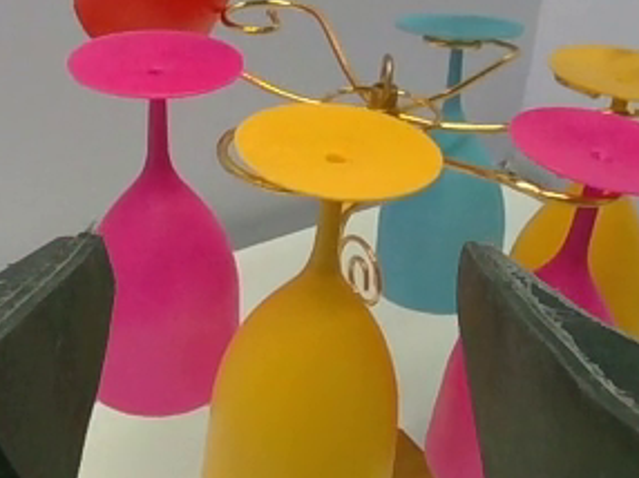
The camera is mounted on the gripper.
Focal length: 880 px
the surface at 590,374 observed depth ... 8.9 centimetres
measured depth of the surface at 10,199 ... 74.8 centimetres
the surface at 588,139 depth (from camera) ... 34.4 centimetres
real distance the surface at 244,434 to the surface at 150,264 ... 9.1 centimetres
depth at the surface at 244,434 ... 35.1 centimetres
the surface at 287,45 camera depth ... 84.1 centimetres
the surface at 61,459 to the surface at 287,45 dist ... 74.6 centimetres
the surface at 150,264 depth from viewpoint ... 39.6 centimetres
